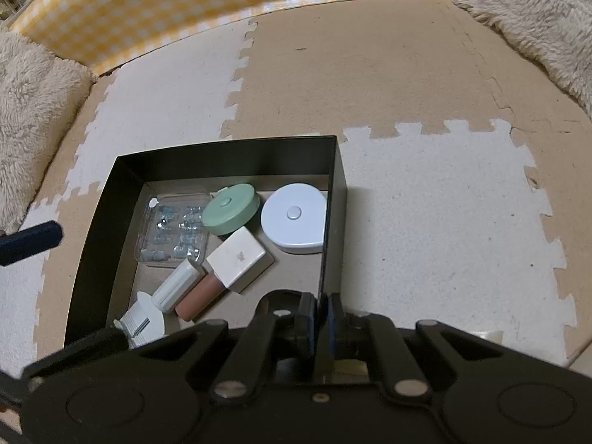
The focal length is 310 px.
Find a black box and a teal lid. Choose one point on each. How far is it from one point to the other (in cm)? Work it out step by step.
Black box: pixel (108, 270), depth ≈ 21.7 cm
Teal lid: pixel (234, 205), depth ≈ 22.8 cm
Offset in the image plane ≈ 13.0 cm
Depth offset = 22.8 − 21.7 = 1.1 cm
Straight-line distance = √(offset in the image plane² + depth offset²) = √(13.0² + 1.1²) = 13.0 cm
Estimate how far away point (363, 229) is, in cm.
23.3
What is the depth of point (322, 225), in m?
0.218
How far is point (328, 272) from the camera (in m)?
0.154
